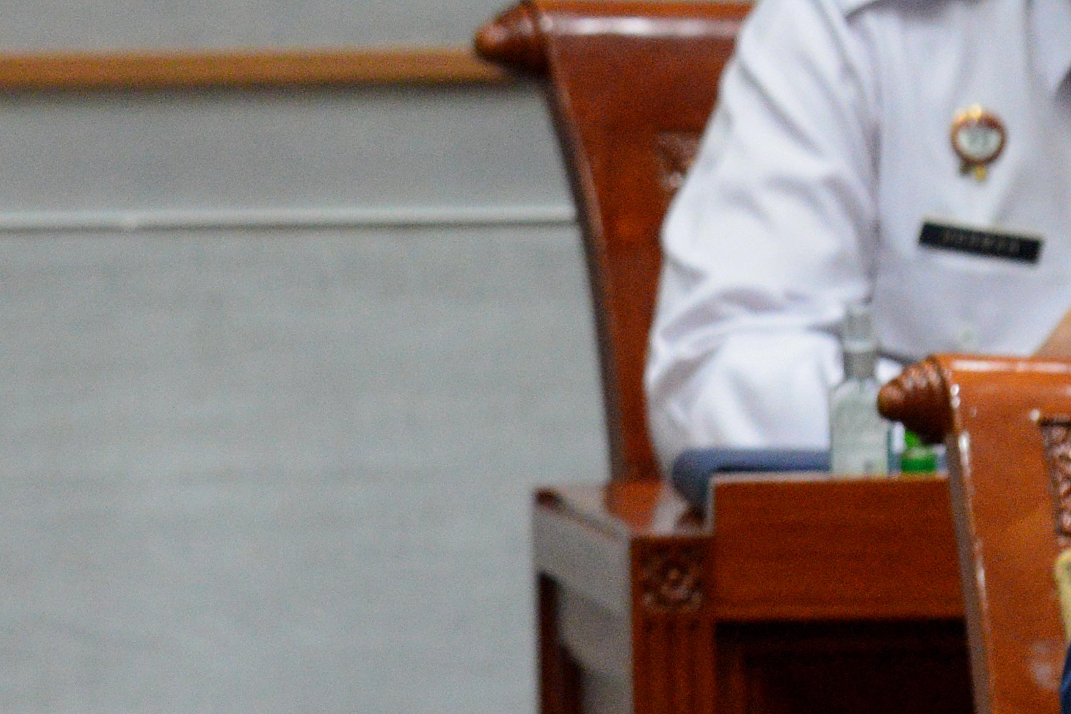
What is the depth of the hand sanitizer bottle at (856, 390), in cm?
805.0
